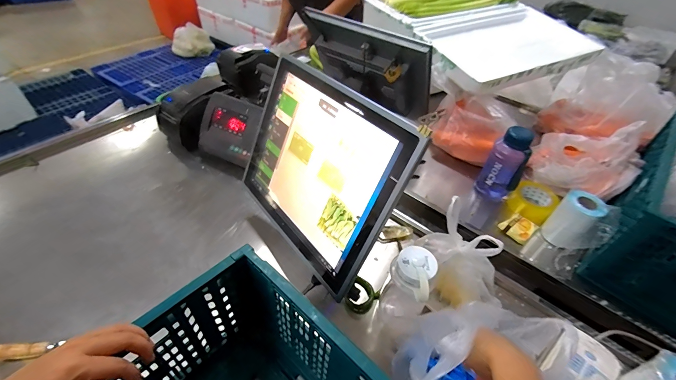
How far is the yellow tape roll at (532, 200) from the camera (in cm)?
85.6
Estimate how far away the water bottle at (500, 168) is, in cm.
83.9
